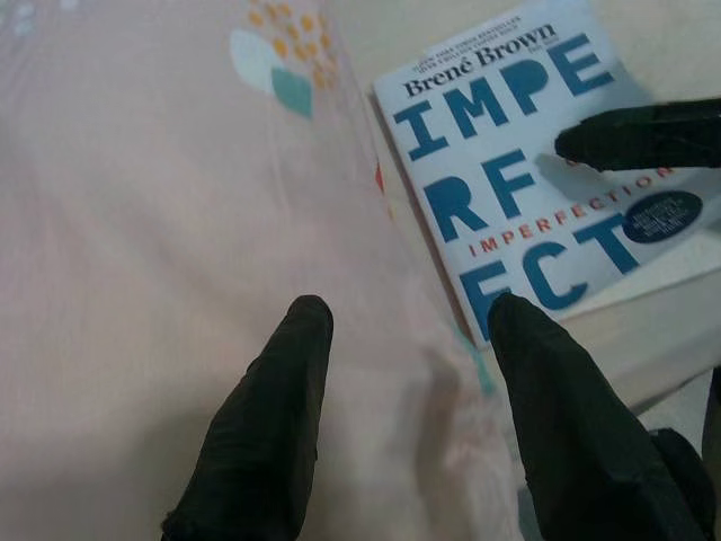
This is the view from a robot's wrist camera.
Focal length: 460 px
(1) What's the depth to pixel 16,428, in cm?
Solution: It's 10 centimeters away.
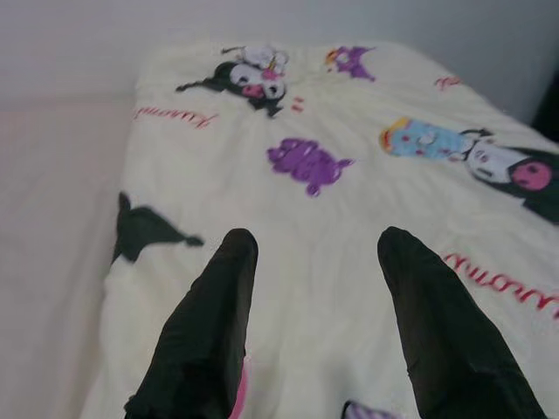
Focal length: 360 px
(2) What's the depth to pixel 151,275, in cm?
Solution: It's 34 centimeters away.
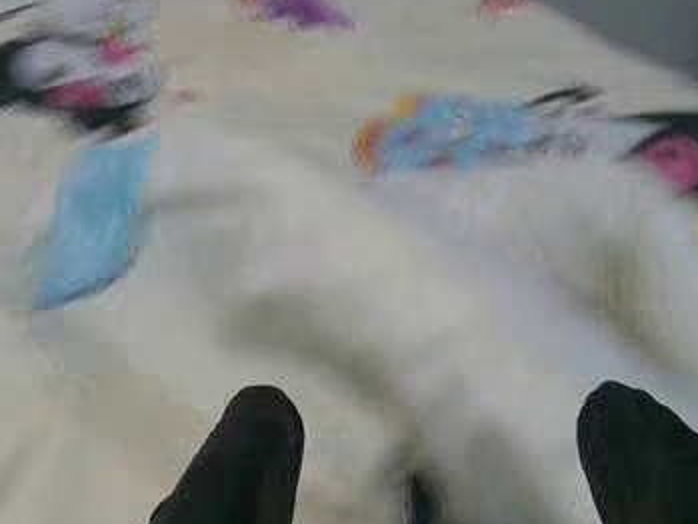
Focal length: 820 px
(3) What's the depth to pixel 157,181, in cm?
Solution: It's 29 centimeters away.
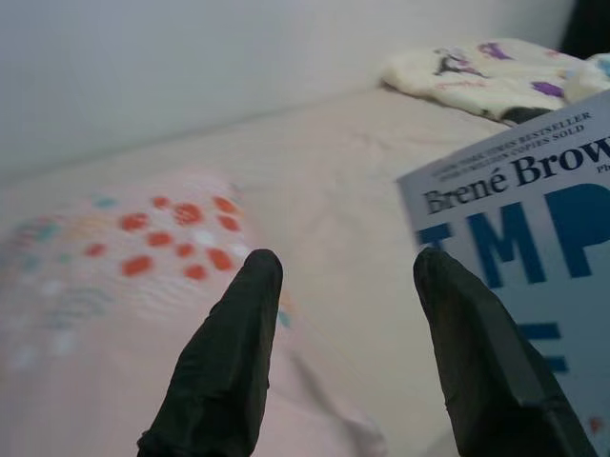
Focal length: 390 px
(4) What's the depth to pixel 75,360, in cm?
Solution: It's 31 centimeters away.
